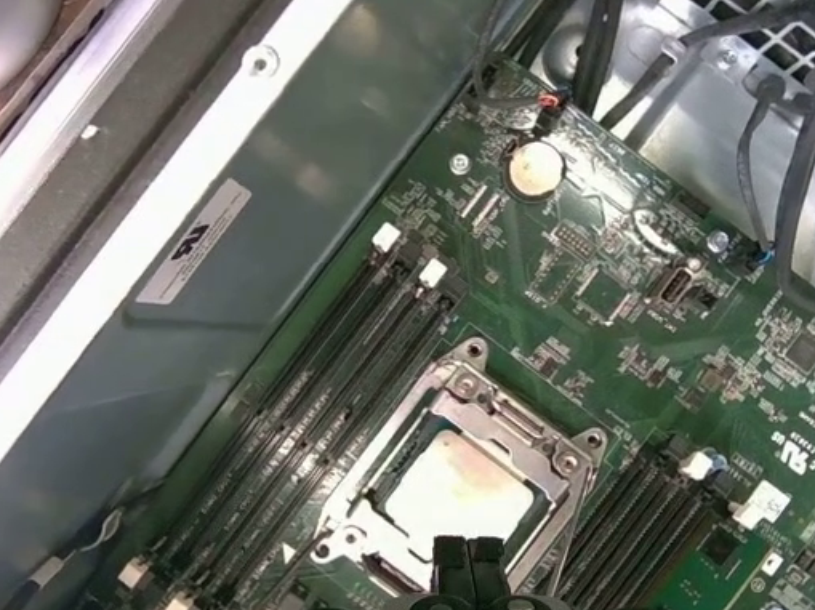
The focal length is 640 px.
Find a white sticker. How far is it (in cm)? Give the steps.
Pixel: (192, 248)
Opposite edges: (150, 303), (240, 185)
Apparent span = √((240 − 150)² + (303 − 185)²) = 148 px
Real span ≈ 3.0 cm
Depth = focal length × real span ÷ apparent span = 640 × 3.0 ÷ 148 = 13.0 cm
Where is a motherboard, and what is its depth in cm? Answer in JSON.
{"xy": [545, 354], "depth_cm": 23.7}
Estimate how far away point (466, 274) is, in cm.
23.8
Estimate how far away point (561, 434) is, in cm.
23.1
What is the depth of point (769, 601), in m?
0.23
